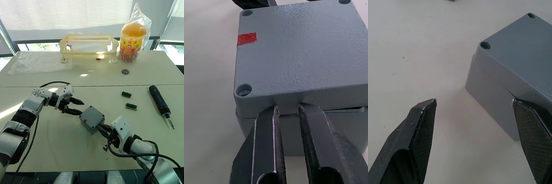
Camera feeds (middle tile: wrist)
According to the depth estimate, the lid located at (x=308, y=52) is 11.5 cm from the camera.
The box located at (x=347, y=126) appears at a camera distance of 11.5 cm.
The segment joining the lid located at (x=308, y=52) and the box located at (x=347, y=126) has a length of 4.1 cm.
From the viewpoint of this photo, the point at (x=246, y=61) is 11.5 cm away.
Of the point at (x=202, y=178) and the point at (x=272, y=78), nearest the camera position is the point at (x=272, y=78).
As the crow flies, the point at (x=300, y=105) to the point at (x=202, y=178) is 7.5 cm.
